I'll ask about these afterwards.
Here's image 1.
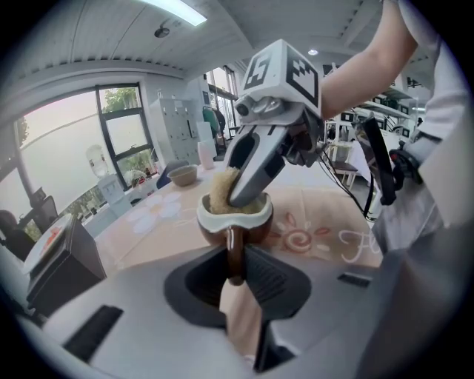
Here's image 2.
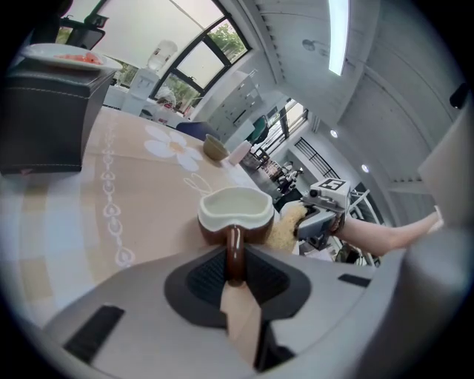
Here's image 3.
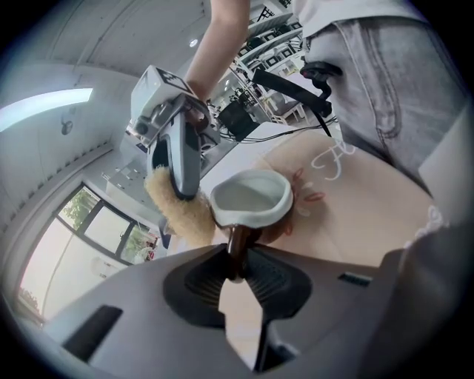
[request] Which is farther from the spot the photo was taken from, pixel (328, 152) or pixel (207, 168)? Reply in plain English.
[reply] Pixel (207, 168) is the farther one.
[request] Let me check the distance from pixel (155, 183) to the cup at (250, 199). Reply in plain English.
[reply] Roughly 0.107 m in a straight line.
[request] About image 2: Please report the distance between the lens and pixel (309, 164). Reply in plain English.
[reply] Maybe 4.609 m.
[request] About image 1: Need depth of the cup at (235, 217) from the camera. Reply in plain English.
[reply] Looks like 0.112 m.
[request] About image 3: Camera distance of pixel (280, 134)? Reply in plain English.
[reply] Around 0.293 m.
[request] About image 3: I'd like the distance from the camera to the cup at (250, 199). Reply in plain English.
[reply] I'd estimate 0.139 m.
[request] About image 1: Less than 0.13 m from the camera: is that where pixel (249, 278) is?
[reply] yep
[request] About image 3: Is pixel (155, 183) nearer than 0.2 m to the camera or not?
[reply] yep
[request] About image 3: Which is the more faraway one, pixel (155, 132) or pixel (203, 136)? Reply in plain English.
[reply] Pixel (203, 136).
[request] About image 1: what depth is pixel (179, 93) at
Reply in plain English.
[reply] Looks like 2.126 m.
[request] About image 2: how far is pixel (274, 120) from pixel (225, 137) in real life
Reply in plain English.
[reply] They're about 2.418 m apart.
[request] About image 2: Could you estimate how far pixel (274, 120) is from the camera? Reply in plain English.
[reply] It's about 3.646 m away.
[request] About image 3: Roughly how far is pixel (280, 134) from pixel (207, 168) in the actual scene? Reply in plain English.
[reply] It's about 2.817 m.
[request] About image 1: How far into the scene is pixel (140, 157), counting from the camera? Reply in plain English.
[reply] Close to 2.002 m.
